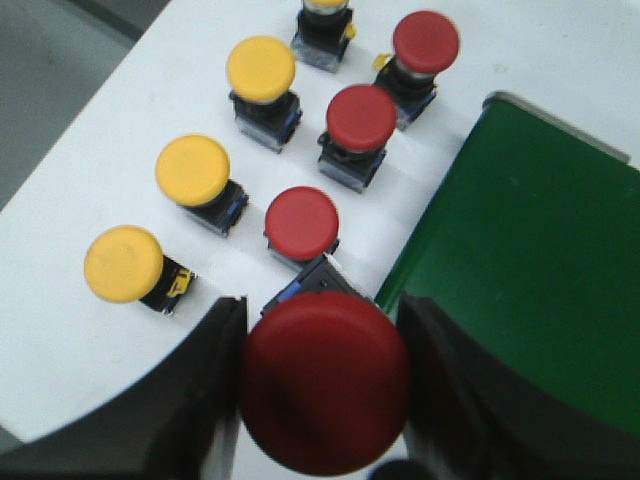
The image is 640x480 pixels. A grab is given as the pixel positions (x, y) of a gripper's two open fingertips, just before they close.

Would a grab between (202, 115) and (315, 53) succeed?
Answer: Yes

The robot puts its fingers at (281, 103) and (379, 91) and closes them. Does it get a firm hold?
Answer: No

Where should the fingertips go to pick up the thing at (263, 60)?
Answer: [[216, 101], [314, 85]]

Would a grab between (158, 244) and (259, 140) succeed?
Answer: No

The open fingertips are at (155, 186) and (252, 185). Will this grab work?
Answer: Yes

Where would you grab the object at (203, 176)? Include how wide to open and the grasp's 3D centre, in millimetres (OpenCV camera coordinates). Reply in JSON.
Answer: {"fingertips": [[157, 215], [249, 156]], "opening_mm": 62, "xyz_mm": [-68, -19, 284]}

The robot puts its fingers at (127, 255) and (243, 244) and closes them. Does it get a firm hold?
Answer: No

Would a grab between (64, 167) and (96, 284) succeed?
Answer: No

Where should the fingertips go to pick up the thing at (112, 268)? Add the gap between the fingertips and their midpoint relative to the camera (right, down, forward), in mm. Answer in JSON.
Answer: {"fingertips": [[116, 323], [167, 221]], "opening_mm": 61, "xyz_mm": [-99, 30, 273]}

